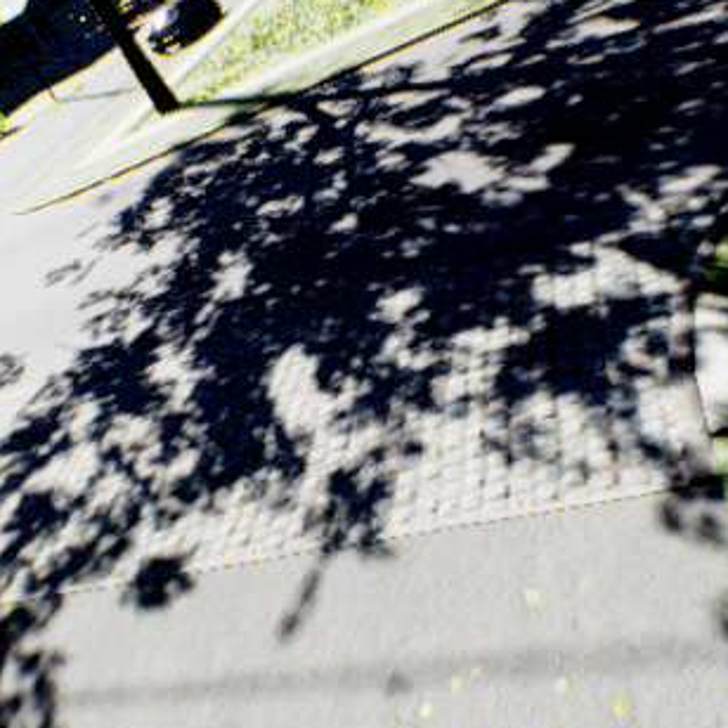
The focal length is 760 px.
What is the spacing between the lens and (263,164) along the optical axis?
13.5 m

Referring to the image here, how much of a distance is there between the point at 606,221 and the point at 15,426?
7.48m

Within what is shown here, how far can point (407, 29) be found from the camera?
15.8 metres

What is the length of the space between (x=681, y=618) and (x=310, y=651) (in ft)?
7.41

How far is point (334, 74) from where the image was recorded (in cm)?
1576

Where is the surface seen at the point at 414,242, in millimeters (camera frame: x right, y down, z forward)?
(574, -1381, 8411)

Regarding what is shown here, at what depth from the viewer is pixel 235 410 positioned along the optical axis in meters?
7.40

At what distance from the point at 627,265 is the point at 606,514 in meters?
2.50

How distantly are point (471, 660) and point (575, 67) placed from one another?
8.47 metres

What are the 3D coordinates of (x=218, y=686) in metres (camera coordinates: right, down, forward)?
(-0.94, 2.09, 5.05)

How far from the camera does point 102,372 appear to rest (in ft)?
31.8

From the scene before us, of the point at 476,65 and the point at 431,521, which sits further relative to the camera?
the point at 476,65

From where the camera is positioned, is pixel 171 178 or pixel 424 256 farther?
pixel 171 178

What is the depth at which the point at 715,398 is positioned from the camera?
4.75 meters

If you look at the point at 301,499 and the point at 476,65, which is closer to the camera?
the point at 301,499

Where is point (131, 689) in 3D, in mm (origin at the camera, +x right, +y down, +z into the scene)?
(-1613, 2243, 5397)

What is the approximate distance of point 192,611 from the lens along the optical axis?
5695 mm

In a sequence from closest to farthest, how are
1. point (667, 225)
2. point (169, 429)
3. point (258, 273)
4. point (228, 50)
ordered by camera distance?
point (667, 225) < point (169, 429) < point (258, 273) < point (228, 50)

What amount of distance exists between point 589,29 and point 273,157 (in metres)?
5.77

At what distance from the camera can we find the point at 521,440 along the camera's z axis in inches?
211

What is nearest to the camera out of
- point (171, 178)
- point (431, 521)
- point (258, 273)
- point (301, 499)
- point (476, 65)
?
point (431, 521)

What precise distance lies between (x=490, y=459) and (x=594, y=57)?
280 inches

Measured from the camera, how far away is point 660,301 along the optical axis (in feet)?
18.8
